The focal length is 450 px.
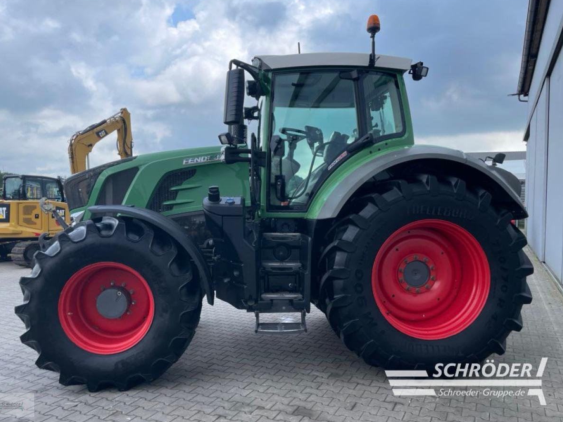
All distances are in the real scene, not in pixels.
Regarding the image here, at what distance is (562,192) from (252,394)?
600 cm

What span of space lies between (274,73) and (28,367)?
3.42m

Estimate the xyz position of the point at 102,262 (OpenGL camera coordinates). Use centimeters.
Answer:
(-140, -40, -348)

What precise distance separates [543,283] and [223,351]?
583 centimetres

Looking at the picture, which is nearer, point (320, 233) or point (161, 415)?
point (161, 415)

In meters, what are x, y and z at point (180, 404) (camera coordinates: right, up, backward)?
(-0.72, -1.38, -3.23)

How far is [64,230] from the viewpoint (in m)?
3.75

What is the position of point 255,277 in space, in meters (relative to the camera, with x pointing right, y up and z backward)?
(-0.21, -0.54, -3.72)

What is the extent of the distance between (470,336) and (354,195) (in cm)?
144

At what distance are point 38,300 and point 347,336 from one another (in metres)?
2.37

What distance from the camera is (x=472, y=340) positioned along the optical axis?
3606 millimetres

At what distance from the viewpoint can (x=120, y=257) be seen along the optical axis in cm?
348

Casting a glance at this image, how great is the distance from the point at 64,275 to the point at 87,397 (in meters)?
0.93

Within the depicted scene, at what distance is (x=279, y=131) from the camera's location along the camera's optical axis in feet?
12.9

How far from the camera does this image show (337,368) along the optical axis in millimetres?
3877

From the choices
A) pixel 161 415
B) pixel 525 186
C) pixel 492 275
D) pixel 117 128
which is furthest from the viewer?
pixel 525 186

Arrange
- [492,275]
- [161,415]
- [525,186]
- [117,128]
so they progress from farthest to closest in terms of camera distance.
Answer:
[525,186] → [117,128] → [492,275] → [161,415]

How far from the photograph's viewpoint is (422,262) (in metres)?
3.77

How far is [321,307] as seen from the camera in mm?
3767

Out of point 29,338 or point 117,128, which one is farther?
point 117,128

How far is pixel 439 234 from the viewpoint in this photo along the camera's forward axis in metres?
3.84

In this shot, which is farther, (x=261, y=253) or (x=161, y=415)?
(x=261, y=253)

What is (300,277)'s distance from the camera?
3.74 metres
